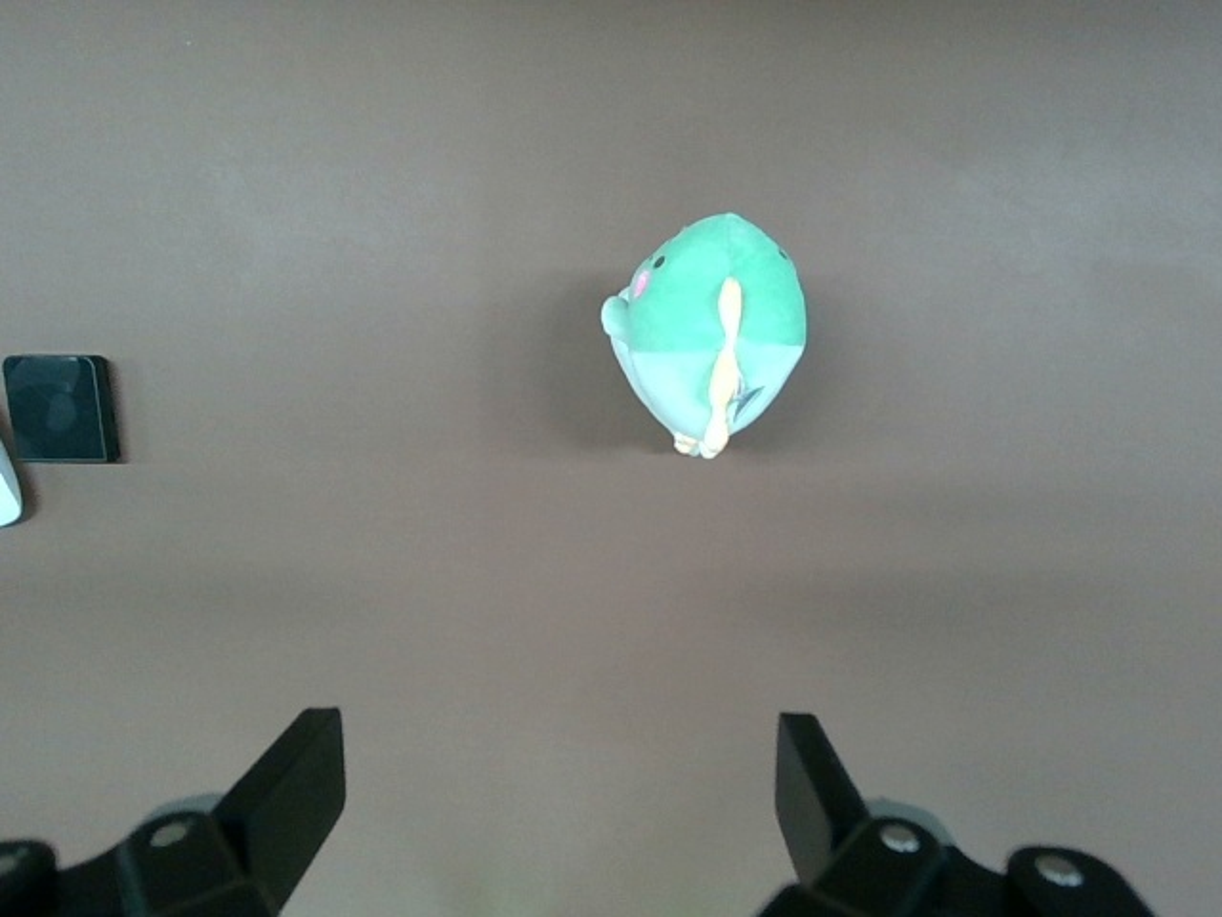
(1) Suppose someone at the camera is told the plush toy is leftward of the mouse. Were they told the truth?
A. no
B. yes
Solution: A
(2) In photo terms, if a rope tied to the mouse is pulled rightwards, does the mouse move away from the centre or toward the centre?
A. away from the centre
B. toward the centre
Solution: B
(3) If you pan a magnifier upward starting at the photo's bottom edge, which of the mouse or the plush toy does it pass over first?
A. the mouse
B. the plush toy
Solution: A
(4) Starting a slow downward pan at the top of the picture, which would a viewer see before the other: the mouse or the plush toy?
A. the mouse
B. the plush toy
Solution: B
